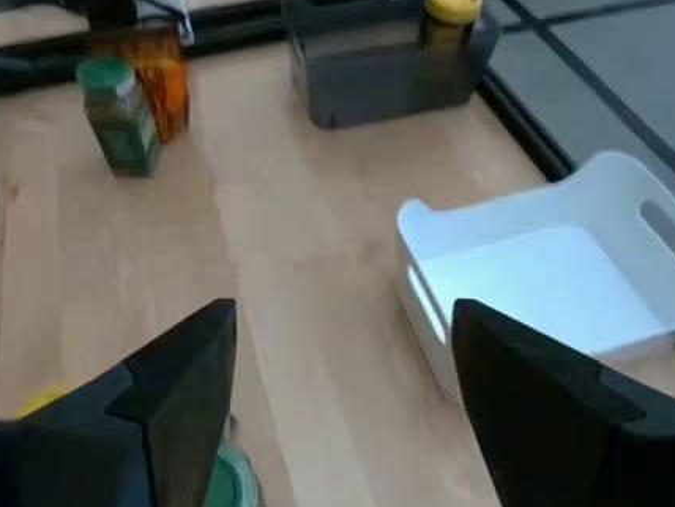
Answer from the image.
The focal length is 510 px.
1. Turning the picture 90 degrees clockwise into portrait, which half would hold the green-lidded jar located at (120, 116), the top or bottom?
Top
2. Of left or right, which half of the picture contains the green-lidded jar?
Left
